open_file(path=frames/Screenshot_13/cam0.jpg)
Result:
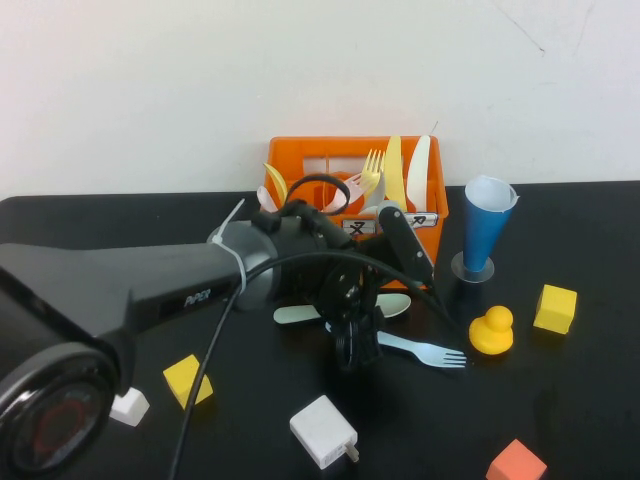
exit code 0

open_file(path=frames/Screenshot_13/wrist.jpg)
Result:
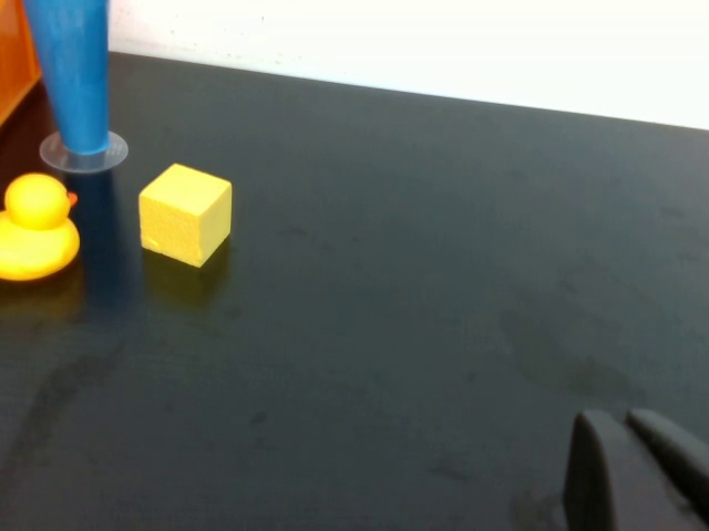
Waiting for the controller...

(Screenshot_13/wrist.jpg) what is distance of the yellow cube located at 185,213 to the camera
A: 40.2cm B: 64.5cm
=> A: 40.2cm
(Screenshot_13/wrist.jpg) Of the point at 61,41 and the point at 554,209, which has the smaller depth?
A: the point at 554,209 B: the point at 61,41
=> B: the point at 61,41
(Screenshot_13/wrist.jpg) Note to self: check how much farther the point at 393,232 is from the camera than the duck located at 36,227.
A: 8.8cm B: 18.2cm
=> A: 8.8cm
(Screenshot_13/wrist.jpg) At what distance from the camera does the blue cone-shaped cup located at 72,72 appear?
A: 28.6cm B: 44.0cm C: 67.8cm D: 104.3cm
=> B: 44.0cm
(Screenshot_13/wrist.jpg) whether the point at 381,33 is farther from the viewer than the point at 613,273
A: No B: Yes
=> B: Yes
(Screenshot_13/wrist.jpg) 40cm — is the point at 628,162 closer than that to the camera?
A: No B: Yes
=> A: No
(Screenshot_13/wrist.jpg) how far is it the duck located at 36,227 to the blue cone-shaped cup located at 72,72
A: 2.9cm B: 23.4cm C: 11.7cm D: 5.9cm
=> C: 11.7cm
